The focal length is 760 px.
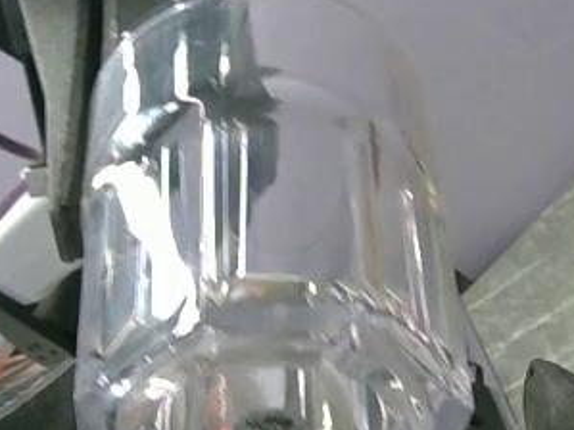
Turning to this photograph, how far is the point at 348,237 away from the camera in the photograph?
4.59 inches

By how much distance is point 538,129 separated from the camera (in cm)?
76.6

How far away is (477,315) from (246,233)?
0.664m

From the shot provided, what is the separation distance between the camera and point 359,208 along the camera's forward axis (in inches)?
4.79

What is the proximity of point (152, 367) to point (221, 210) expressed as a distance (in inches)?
1.04

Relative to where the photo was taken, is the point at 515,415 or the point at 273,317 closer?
the point at 273,317

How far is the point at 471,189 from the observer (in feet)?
2.588

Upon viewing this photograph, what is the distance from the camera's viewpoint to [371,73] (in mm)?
149

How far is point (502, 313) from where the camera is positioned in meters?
0.708

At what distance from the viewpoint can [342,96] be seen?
0.139 m

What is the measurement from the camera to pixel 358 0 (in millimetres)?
722

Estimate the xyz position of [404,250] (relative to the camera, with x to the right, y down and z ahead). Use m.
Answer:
(0.019, 0.006, 0.122)

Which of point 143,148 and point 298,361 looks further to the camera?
point 143,148

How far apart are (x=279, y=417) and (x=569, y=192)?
683 mm

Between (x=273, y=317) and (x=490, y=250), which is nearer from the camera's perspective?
(x=273, y=317)

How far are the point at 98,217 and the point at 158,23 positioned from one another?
0.042 metres

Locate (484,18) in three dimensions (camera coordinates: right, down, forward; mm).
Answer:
(190, -188, 728)

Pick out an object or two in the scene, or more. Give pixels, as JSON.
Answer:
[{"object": "glass", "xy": [265, 285]}]
